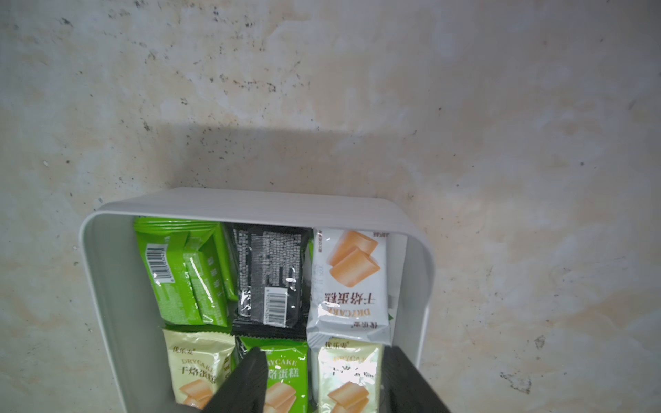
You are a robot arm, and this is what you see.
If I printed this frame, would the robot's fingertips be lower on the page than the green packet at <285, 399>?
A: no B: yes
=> A
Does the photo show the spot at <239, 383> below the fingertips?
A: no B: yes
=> B
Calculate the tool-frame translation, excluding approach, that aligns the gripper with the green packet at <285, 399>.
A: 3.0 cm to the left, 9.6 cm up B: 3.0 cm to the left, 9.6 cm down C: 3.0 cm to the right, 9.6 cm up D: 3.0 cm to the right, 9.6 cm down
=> B
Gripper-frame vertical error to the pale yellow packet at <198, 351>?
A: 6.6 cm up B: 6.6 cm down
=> B
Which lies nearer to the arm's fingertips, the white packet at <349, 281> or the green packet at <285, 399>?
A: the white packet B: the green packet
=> A
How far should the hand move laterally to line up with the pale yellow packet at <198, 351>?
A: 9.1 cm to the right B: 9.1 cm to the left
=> B
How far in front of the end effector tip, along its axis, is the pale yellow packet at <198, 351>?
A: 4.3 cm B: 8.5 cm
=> A
